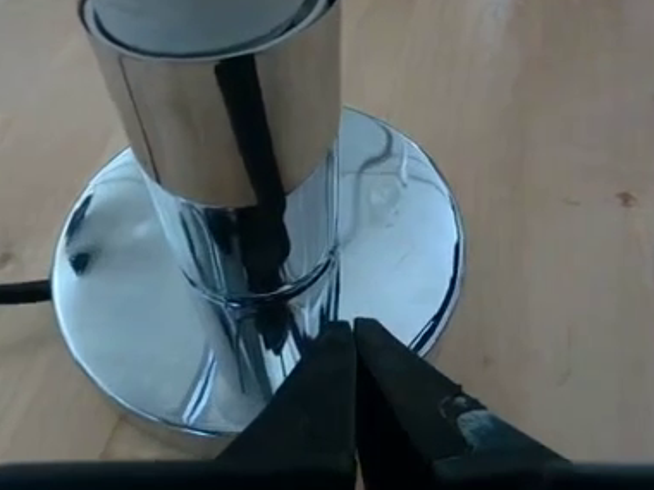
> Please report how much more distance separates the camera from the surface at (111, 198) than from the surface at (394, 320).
Just about 2.1 centimeters.
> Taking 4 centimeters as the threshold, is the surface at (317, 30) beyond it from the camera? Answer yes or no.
yes
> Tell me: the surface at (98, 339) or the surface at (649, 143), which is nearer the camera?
Pretty sure it's the surface at (98, 339).
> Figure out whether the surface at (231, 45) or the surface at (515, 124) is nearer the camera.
The surface at (231, 45) is nearer the lens.
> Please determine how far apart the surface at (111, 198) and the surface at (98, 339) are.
About 4.1 centimeters.
